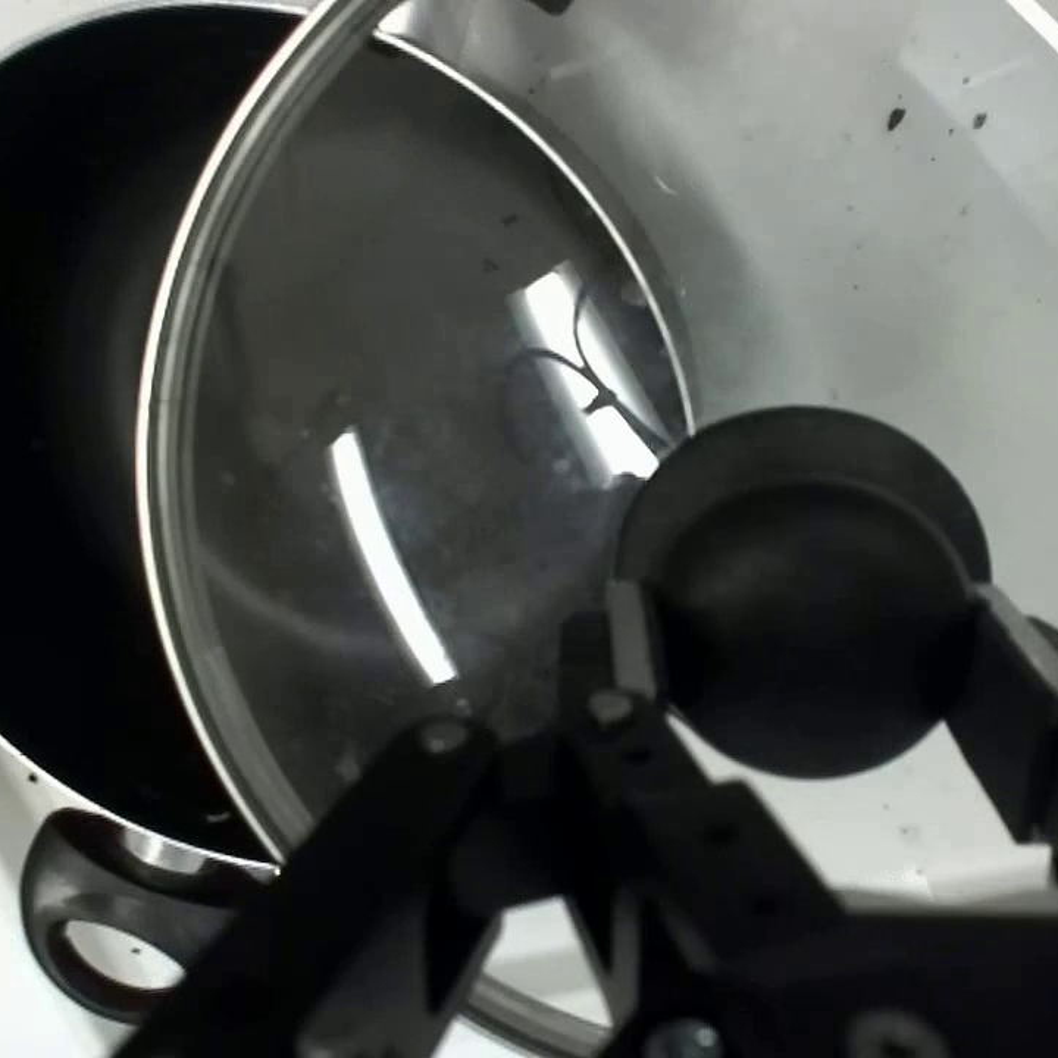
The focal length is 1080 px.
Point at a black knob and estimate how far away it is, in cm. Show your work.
Location: (811, 587)
Endpoints: (623, 533), (960, 641)
Apparent size = sqrt((960 - 623)**2 + (641 - 533)**2) = 354 px
Physical size ~ 5.4 cm
Depth = focal length * physical size / apparent size = 1080 * 5.4 / 354 = 16.5 cm
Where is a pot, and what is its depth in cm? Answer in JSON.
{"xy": [12, 443], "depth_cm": 37.7}
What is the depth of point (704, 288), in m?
0.37
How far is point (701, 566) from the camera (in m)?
0.16
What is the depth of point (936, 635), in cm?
15.7
